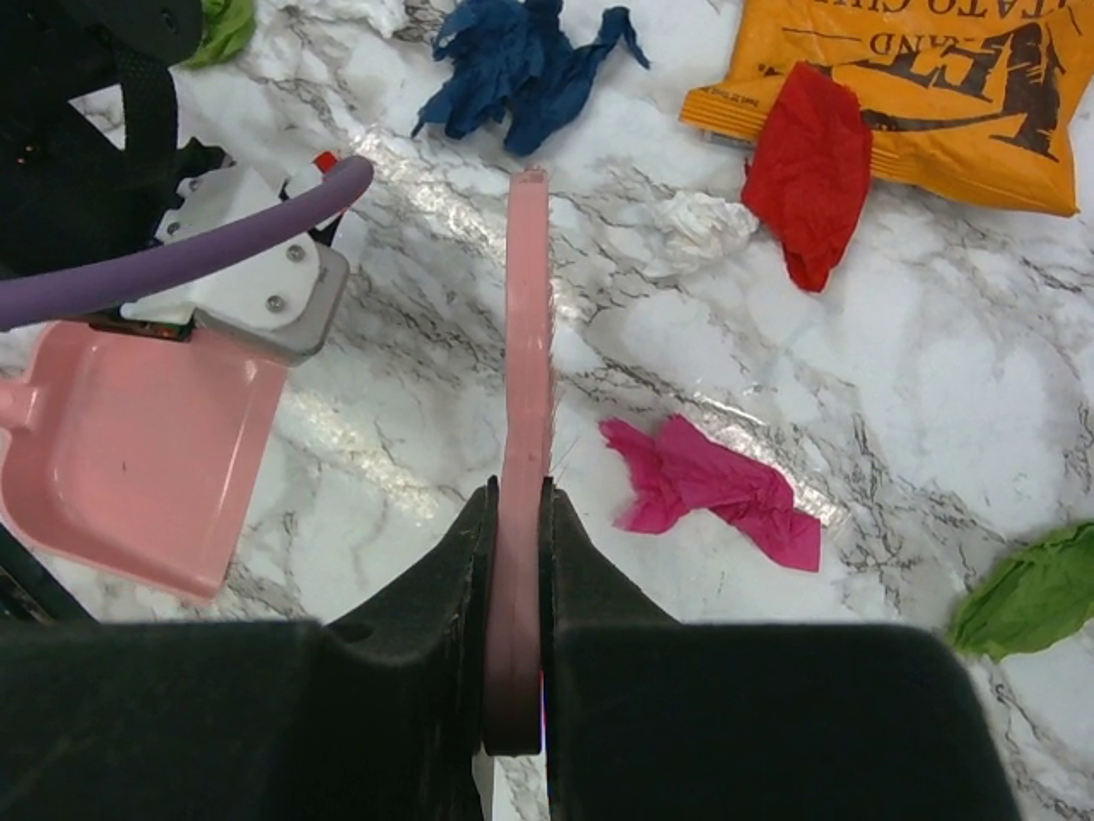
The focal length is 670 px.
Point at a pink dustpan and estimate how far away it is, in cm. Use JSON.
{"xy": [139, 435], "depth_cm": 37.4}
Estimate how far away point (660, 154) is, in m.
0.34
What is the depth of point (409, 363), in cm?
35.7
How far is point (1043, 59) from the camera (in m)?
0.27
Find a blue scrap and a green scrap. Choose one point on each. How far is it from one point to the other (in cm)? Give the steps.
Blue scrap: at (518, 67), depth: about 32.5 cm
Green scrap: at (1035, 599), depth: about 29.9 cm
Difference in the image plane: about 34.4 cm
Depth difference = 32.5 - 29.9 = 2.6 cm
Distance = sqrt(difference in the image plane^2 + depth difference^2) = sqrt(34.4^2 + 2.6^2) = 34.5 cm
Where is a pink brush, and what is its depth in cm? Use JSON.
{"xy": [537, 392], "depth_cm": 16.4}
